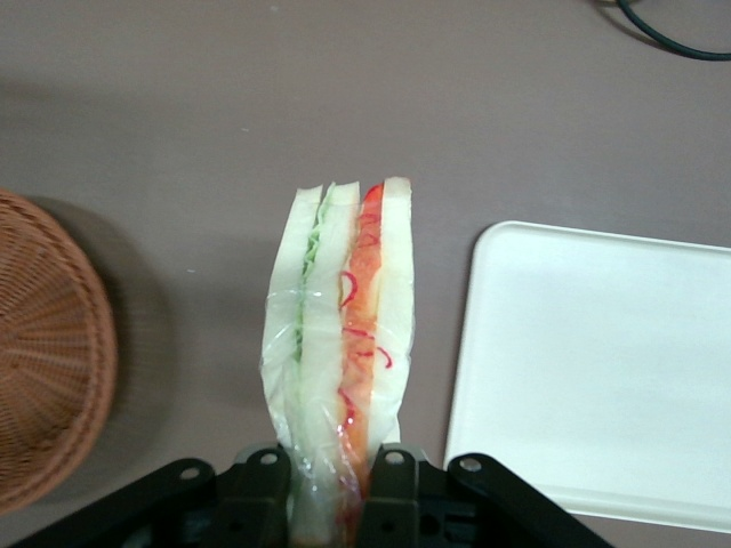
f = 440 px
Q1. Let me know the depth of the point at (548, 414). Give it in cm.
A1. 41.9 centimeters

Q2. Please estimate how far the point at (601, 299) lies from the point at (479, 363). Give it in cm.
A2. 12.9 centimeters

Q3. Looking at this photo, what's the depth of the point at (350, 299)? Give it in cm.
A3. 14.7 centimeters

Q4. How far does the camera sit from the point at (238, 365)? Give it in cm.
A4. 42.1 centimeters

